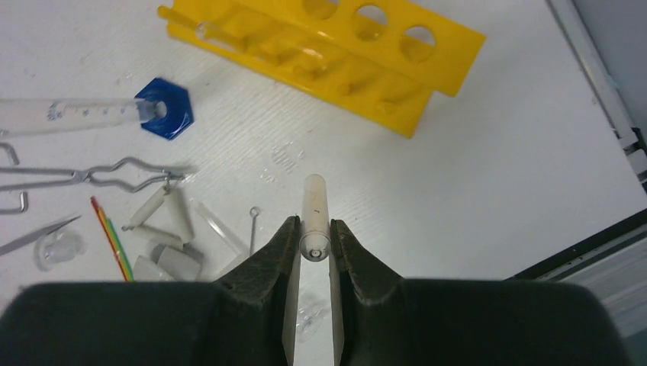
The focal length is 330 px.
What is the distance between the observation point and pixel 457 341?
1.17 inches

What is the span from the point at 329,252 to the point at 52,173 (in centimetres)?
35.8

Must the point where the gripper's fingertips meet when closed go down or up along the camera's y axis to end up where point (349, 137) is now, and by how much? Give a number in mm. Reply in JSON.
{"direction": "up", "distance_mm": 60}

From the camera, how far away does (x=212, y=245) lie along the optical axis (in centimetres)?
34.4

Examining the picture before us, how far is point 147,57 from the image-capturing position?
0.303m

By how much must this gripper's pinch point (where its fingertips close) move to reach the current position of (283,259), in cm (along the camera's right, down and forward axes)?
(-0.8, 0.3, -5.6)

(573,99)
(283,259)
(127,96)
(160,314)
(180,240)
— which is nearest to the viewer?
(160,314)

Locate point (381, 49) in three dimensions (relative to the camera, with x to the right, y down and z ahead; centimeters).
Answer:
(3.8, -8.2, 20.5)

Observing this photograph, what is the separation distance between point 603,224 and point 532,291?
366 millimetres

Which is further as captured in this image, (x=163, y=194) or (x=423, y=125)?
(x=163, y=194)

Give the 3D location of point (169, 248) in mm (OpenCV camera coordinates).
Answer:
(-152, 66, 331)

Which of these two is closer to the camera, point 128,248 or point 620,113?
point 620,113

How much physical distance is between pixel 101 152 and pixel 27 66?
4.09 inches

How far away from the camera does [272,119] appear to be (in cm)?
30.8

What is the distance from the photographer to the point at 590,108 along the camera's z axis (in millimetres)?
283

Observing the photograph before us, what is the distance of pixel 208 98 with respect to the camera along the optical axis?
308 mm

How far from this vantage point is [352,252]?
0.099 metres

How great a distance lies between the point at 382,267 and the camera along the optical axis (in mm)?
88

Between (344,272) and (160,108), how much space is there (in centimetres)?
27.9

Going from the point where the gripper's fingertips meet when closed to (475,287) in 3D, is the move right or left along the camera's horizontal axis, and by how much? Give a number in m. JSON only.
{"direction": "right", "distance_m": 0.019}

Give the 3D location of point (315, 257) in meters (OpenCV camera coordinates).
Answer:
(-0.002, 0.028, 0.124)

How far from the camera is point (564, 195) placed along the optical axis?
302 millimetres

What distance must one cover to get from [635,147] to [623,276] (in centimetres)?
12.5

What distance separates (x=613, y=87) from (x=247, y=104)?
13.22 inches

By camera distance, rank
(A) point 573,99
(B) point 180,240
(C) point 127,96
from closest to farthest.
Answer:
(A) point 573,99 < (C) point 127,96 < (B) point 180,240

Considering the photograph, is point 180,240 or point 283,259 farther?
point 180,240

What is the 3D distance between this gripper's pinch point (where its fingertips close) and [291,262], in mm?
55
